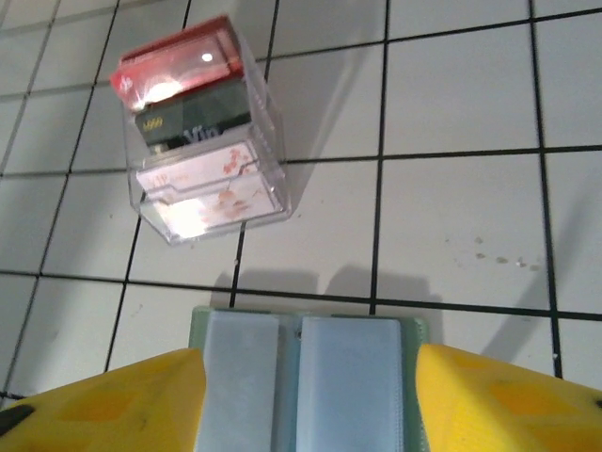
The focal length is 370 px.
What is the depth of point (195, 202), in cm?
26.8
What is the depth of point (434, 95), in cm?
26.3
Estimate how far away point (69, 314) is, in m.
0.31
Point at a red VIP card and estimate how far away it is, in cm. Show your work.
Pixel: (198, 56)
Endpoints: (165, 38), (185, 90)
Span in pixels = sqrt((185 - 165)^2 + (90 - 38)^2) = 56 px
Actual span: about 3.6 cm
Distance = focal length * actual span / span in pixels = 370 * 3.6 / 56 = 23.8 cm
